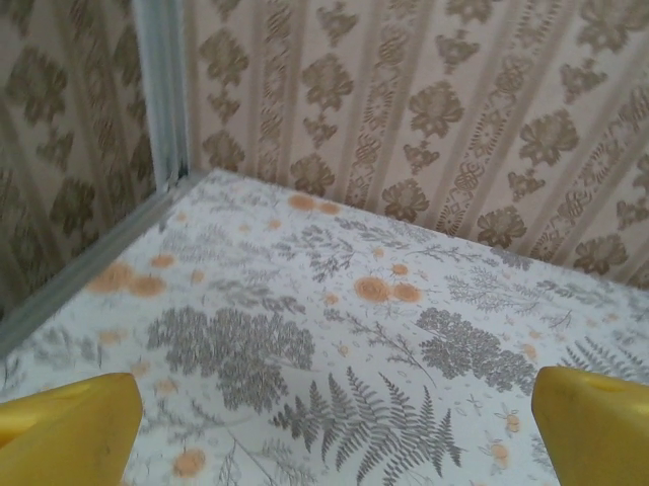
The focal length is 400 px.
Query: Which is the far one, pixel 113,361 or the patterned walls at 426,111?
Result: the patterned walls at 426,111
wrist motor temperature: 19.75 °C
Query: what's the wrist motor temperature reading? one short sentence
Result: the wrist motor temperature is 19.75 °c.
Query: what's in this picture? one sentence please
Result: a white surface printed with grey ferns, leaves and orange flowers, with beige and brown damask-style patterned walls behind it and two yellow gripper fingers at the bottom edges.
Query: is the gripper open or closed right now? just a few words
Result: it's open
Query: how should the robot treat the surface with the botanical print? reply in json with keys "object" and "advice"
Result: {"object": "surface with botanical print", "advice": "touch it lightly and avoid dragging the fingers across it, so it doesn't get scratched or snagged"}
